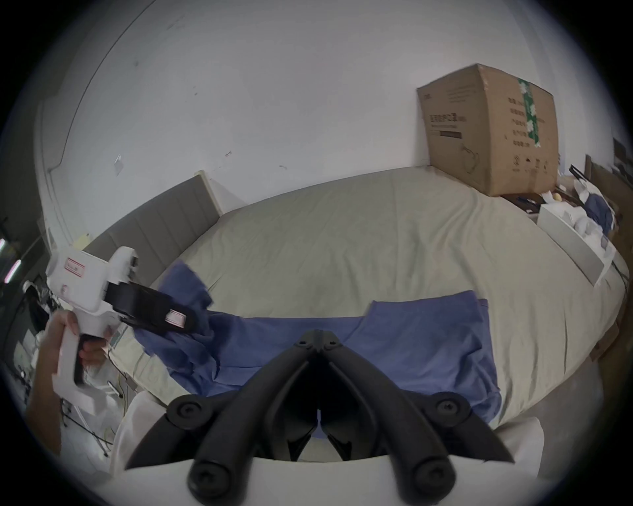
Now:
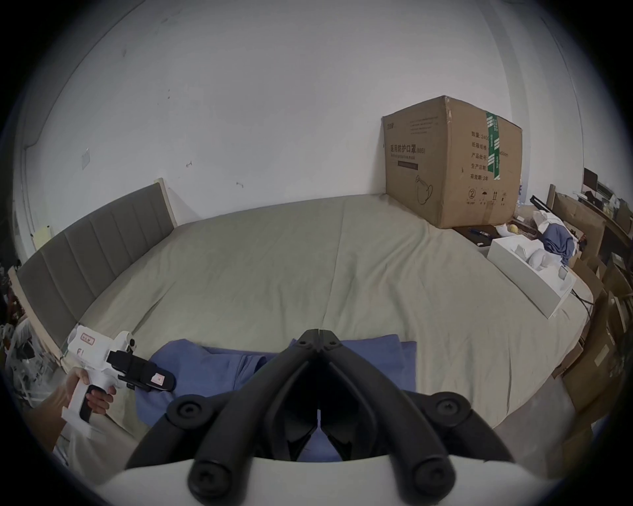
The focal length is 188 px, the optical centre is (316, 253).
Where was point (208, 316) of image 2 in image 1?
[273, 289]
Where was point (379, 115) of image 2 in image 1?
[414, 87]
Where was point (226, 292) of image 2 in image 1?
[289, 265]
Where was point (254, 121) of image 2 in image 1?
[289, 104]
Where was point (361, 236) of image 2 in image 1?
[416, 205]
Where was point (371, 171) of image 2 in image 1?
[413, 144]
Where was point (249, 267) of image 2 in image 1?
[309, 241]
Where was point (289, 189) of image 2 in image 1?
[334, 167]
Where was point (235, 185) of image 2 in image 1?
[278, 169]
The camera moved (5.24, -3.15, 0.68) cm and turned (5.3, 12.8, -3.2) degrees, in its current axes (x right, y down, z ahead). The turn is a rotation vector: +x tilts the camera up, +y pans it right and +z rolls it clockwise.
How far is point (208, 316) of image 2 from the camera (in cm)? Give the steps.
In image 1: (273, 289)
Lens distortion: too large to triangulate
Estimated depth ≈ 35.4 cm
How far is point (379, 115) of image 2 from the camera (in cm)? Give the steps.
In image 1: (414, 87)
Lens distortion: too large to triangulate
Estimated depth ≈ 89.1 cm
